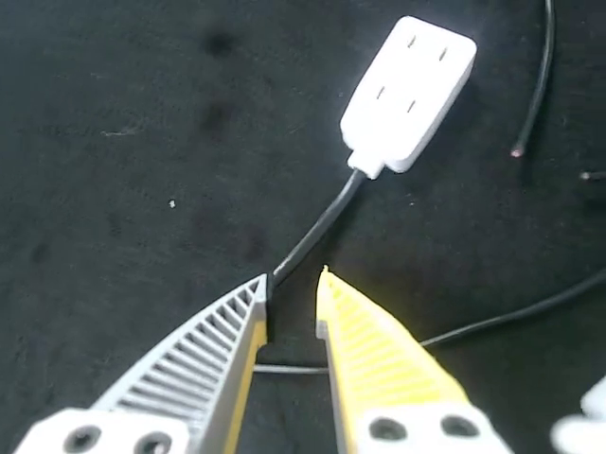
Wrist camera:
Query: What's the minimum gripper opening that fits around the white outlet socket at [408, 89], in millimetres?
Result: 32
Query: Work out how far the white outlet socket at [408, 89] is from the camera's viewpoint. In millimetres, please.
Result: 152
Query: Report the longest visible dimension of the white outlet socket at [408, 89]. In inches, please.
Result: 2.2
